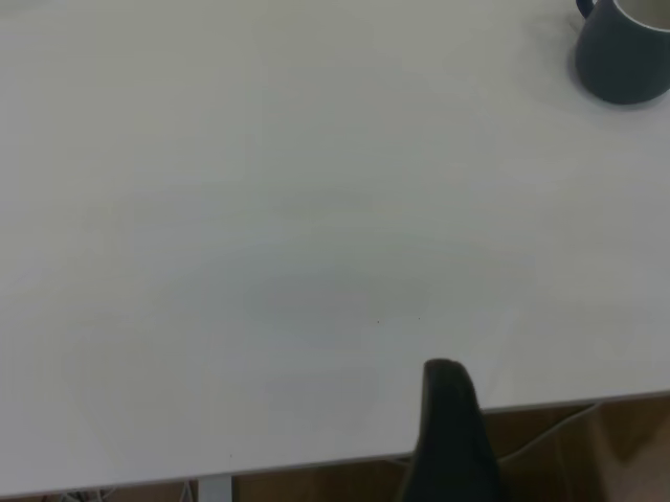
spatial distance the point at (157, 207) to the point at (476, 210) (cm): 26.1
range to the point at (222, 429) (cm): 44.9
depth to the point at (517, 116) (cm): 56.6
